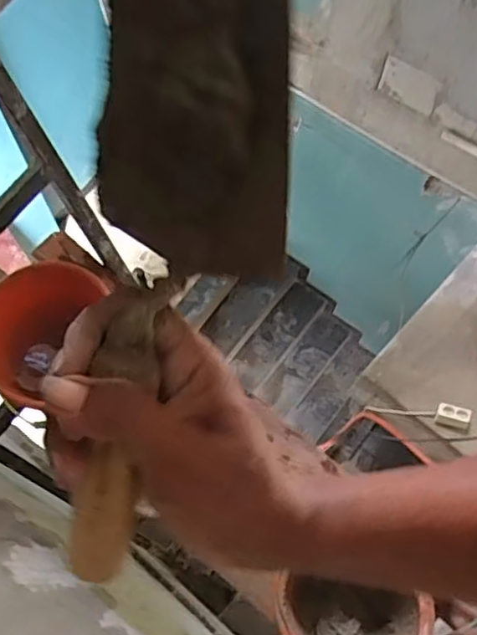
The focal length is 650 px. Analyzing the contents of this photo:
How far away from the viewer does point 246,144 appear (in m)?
0.241

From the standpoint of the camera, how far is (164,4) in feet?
0.722

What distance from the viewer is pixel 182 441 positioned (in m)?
0.257

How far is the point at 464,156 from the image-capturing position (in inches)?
108.47

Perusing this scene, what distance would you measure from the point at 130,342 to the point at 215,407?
1.75 inches

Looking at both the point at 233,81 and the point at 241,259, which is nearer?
the point at 233,81

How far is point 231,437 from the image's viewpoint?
0.265 metres

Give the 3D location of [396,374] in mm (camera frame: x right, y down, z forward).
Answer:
(549, 206, 2309)

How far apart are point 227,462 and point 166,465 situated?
2.6 cm

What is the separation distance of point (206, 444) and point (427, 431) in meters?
2.157

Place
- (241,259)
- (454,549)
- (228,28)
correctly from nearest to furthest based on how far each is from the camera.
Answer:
1. (228,28)
2. (241,259)
3. (454,549)

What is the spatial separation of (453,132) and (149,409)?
267.2 centimetres

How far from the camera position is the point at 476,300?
7.788 feet

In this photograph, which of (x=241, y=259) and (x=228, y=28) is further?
(x=241, y=259)

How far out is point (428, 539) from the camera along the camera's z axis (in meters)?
0.318

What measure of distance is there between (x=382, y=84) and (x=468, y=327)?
1.040 m

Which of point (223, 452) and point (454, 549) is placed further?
point (454, 549)

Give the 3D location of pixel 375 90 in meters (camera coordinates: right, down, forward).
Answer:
(0.539, -0.892, 2.748)

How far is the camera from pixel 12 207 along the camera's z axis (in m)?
1.235

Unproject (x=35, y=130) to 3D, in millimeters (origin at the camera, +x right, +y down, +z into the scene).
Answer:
(-352, -319, 1145)

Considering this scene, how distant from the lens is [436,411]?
2.292 m

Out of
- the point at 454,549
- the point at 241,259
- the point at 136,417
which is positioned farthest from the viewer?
the point at 454,549

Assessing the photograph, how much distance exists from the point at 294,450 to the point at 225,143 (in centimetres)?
111.6
